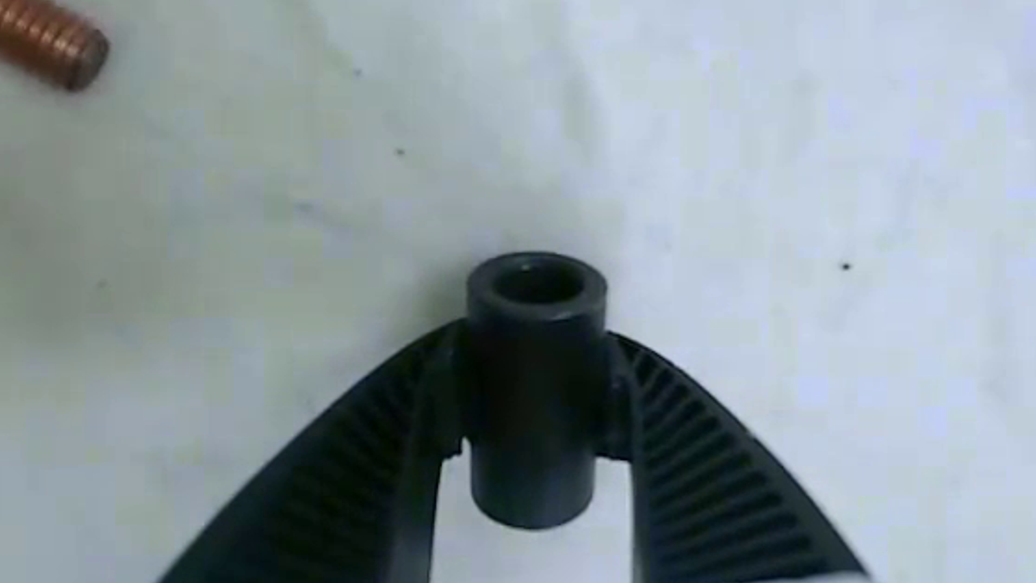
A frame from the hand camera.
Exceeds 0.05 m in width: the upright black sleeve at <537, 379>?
no
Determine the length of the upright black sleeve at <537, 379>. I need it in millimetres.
42
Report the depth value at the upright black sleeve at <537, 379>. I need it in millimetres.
115
